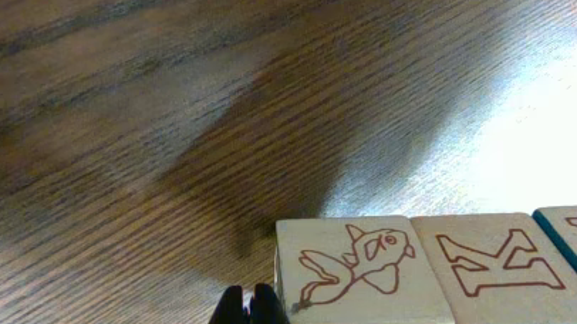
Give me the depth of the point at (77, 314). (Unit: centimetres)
8.6

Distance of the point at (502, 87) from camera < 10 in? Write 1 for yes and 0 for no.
1

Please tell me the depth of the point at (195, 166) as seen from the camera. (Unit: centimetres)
8.5

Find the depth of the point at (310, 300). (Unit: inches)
3.4

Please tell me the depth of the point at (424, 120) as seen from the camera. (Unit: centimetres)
12.4

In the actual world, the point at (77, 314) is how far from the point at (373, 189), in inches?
3.0

